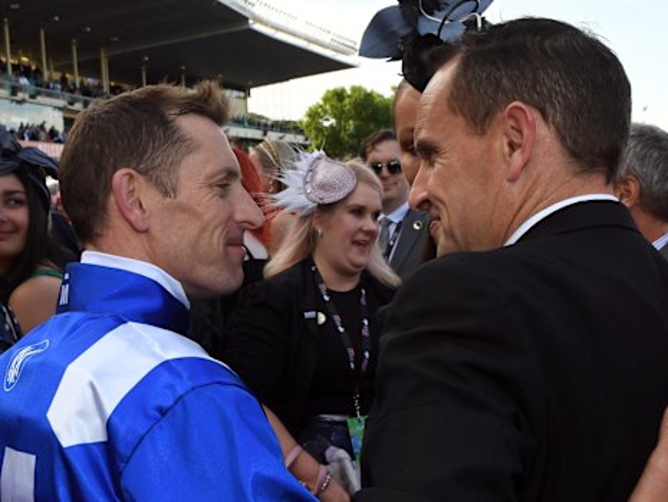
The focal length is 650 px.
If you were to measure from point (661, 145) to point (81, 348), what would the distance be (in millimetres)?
2732

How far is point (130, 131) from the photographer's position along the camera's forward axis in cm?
170

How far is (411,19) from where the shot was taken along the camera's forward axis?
2597 millimetres

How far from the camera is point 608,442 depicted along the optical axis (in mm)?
1037

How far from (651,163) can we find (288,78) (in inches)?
2463

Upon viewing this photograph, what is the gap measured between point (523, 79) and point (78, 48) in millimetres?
52291

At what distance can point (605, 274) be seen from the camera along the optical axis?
111cm

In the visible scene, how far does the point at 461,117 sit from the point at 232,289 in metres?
0.83

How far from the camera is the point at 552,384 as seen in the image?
100 cm

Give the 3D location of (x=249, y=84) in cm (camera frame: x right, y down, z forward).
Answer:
(-804, -1591, 6316)

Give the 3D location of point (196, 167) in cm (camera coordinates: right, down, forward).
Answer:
(-35, -21, 171)

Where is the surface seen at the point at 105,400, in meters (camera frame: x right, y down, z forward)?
(-0.42, 0.28, 1.24)

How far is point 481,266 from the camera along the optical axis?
107cm

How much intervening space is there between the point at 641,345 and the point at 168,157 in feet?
3.90

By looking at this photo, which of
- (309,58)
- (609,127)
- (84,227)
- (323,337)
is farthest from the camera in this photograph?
(309,58)

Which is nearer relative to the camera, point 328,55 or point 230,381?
point 230,381

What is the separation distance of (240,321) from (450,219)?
1.92 metres

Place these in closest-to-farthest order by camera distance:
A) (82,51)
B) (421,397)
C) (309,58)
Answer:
(421,397) → (82,51) → (309,58)

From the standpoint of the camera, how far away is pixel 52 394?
1.30m

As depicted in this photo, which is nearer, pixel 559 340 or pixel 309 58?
pixel 559 340

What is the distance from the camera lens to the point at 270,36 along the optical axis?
51838mm

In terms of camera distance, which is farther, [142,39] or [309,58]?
[309,58]

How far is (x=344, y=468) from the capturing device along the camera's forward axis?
2.72m
